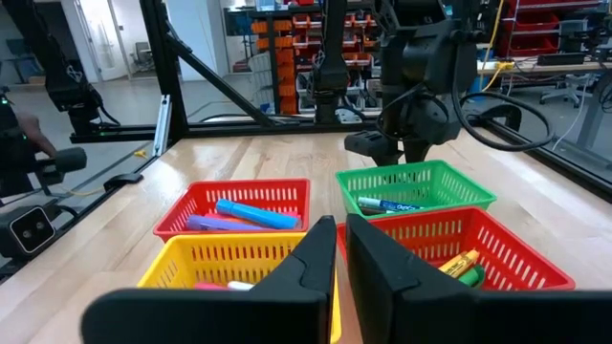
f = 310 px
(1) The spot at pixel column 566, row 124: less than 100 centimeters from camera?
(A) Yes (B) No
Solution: B
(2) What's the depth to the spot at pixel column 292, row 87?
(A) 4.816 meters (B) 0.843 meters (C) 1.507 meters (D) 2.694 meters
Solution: D
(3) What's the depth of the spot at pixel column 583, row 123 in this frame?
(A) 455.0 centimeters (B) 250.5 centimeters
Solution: B
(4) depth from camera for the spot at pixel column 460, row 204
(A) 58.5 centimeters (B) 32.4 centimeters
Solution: B
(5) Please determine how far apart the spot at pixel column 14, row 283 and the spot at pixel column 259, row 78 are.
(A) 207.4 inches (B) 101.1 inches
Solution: B
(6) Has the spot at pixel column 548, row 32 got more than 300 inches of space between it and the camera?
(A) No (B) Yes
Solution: A
